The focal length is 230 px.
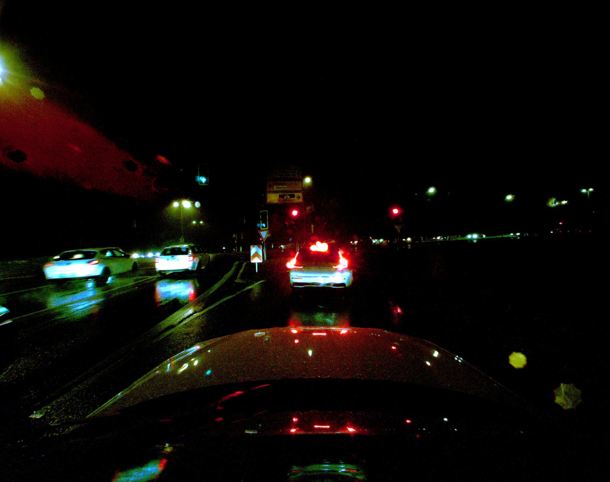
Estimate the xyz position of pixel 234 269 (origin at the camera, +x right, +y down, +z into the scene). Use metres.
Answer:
(-4.08, 1.60, 12.37)

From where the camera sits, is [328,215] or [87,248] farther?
[328,215]

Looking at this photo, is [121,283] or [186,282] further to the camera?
[186,282]

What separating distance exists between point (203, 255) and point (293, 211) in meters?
26.1

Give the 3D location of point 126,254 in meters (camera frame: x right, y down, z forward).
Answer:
(-8.71, 0.70, 10.87)

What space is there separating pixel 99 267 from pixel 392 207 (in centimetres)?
1747

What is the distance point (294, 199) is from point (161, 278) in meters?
8.97

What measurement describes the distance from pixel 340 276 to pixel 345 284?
0.31 metres

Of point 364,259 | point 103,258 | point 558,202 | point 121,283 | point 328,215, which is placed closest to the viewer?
point 121,283

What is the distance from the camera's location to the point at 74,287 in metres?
6.81

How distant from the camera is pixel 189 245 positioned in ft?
36.2

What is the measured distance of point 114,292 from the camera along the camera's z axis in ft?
23.4

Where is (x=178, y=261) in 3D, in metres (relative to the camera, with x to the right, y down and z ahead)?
(-5.80, 0.94, 10.12)

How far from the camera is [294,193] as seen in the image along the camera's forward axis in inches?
615

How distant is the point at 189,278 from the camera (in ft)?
32.8

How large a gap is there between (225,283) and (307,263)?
3.88 metres

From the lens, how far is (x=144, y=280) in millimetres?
9346

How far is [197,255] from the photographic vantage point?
11286 mm

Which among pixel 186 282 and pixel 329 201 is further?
pixel 329 201

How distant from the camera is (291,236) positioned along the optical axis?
51.6 m

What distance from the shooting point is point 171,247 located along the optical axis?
1041cm

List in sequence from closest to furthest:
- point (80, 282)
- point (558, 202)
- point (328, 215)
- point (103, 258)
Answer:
1. point (80, 282)
2. point (103, 258)
3. point (558, 202)
4. point (328, 215)

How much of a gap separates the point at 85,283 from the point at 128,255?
4.44 m
